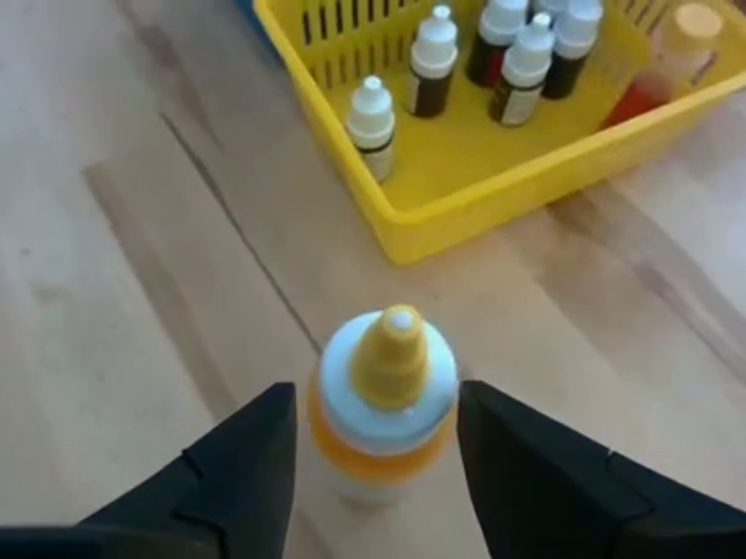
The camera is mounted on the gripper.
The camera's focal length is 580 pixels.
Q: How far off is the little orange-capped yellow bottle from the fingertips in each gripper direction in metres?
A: Left by 0.002 m; up by 0.007 m; back by 0.004 m
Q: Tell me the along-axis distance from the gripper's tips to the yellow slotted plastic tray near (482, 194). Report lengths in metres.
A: Roughly 0.083 m
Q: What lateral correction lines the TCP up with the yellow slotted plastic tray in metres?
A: Right by 0.034 m
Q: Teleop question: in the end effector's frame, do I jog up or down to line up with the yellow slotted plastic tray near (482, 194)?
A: Up
